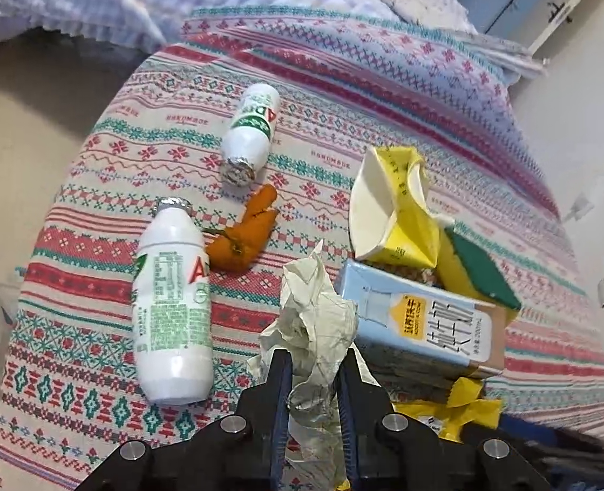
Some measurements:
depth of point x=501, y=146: 41.5 centimeters
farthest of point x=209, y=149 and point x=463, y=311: Point x=209, y=149
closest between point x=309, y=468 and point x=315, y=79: Point x=309, y=468
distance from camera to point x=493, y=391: 23.6 centimeters
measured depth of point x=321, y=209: 26.9 centimeters
